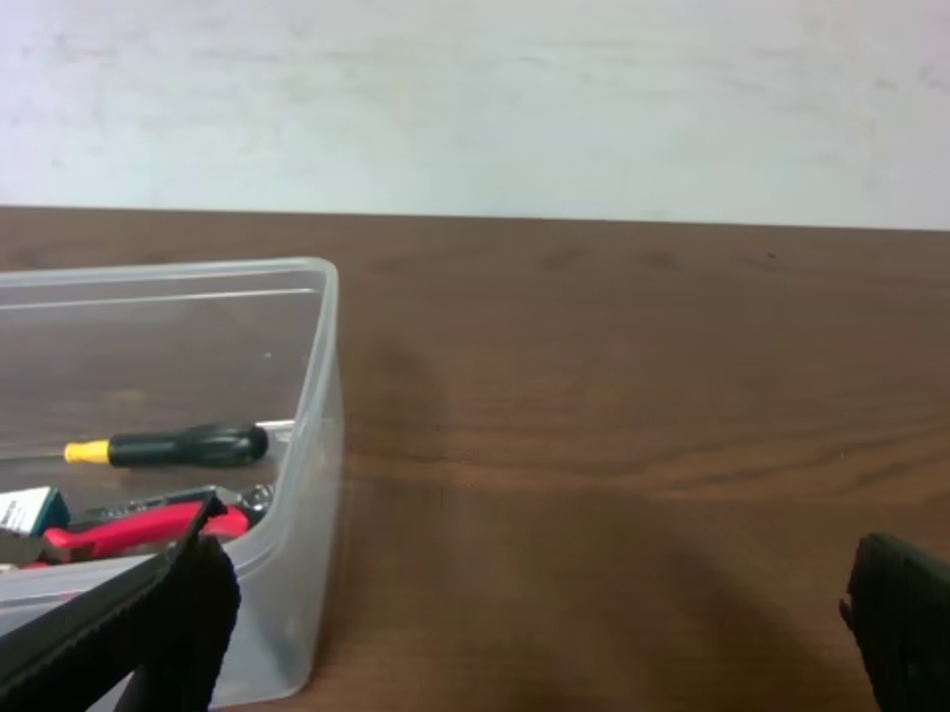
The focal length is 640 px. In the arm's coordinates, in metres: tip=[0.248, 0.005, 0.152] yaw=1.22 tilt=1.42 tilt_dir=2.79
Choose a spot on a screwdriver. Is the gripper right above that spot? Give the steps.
Screwdriver: pixel (206, 445)
Going straight down, the gripper lands: below the image
Offset right in the image ≈ -0.170 m
Offset up in the image ≈ 0.188 m
Image right, in the arm's axes = (cos(yaw), sin(yaw)) = (cos(1.22), sin(1.22)) = (0.344, 0.939)
Image up, in the arm's axes = (-sin(yaw), cos(yaw)) = (-0.939, 0.344)
Move = offset right × image right + offset up × image up = -0.170 × (0.344, 0.939) + 0.188 × (-0.939, 0.344) = (-0.235, -0.095) m
Goal = tip + move = (0.248, 0.005) + (-0.235, -0.095) = (0.013, -0.090) m
Distance to move = √((-0.235)² + (-0.095)²) = 0.253 m
Lined up (within 0.02 m)? 0.253 ≥ 0.02, so no
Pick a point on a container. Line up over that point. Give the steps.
Container: pixel (64, 355)
Going straight down, the gripper lands: below the image
Offset right in the image ≈ -0.239 m
Offset up in the image ≈ 0.208 m
Image right, in the arm's axes = (cos(yaw), sin(yaw)) = (cos(1.22), sin(1.22)) = (0.344, 0.939)
Image up, in the arm's axes = (-sin(yaw), cos(yaw)) = (-0.939, 0.344)
Move = offset right × image right + offset up × image up = -0.239 × (0.344, 0.939) + 0.208 × (-0.939, 0.344) = (-0.278, -0.153) m
Goal = tip + move = (0.248, 0.005) + (-0.278, -0.153) = (-0.030, -0.148) m
Distance to move = √((-0.278)² + (-0.153)²) = 0.317 m
Already lined up (within 0.02 m)? 0.317 ≥ 0.02, so no
